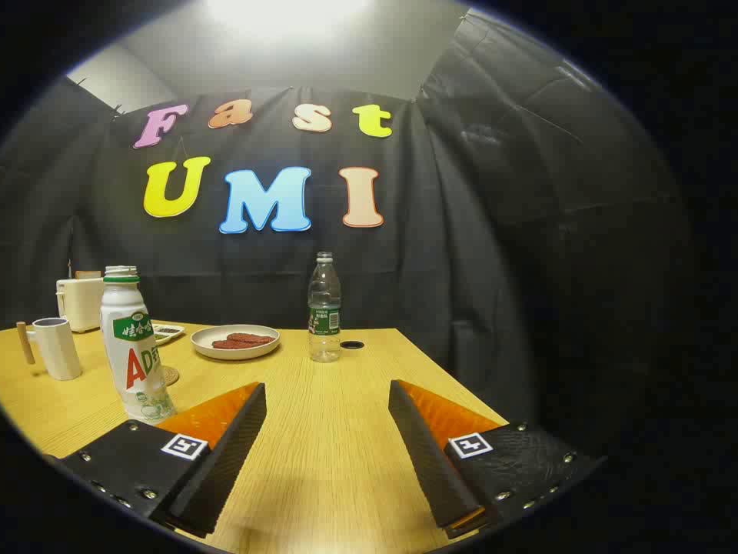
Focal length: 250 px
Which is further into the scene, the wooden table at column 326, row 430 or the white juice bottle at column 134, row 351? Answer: the wooden table
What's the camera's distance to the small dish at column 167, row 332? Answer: 0.456 m
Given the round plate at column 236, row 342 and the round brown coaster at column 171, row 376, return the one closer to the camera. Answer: the round brown coaster
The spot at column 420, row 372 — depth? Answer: 0.392 m
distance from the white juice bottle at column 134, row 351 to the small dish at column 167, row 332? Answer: 0.423 m
